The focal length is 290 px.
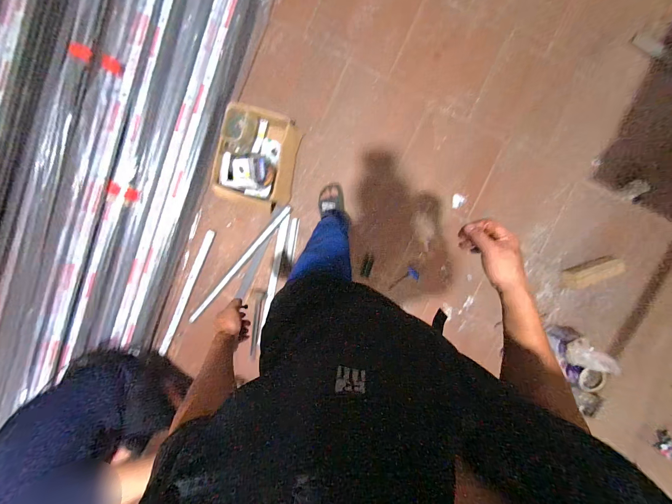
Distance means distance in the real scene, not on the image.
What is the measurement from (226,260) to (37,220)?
2.327 ft

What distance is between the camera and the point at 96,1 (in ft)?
3.610

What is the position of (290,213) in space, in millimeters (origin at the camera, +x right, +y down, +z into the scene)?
(-204, -173, 1327)

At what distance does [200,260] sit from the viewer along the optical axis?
1.344 metres

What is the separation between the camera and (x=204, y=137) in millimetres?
1204

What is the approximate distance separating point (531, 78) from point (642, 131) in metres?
0.699

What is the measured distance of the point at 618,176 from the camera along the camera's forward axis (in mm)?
1508

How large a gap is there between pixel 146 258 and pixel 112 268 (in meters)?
0.175

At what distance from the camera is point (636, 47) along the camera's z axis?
4.064ft

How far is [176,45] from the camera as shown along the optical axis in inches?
46.81

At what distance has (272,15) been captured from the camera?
1223 millimetres

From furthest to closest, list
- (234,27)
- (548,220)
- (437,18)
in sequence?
1. (548,220)
2. (437,18)
3. (234,27)

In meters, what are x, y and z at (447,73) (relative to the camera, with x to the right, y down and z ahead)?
(0.491, -0.785, 1.287)

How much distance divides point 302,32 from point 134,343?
4.976 ft

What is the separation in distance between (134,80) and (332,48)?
0.819 metres

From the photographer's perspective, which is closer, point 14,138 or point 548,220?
point 14,138

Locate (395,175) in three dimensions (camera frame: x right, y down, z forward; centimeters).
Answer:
(28.9, -37.0, 142.3)

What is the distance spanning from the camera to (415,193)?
1422mm

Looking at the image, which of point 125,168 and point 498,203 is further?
point 498,203

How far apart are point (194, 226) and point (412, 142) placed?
1.073 meters

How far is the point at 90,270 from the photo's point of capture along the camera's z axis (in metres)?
1.270

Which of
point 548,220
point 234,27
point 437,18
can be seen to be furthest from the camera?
point 548,220

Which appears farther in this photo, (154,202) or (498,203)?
(498,203)
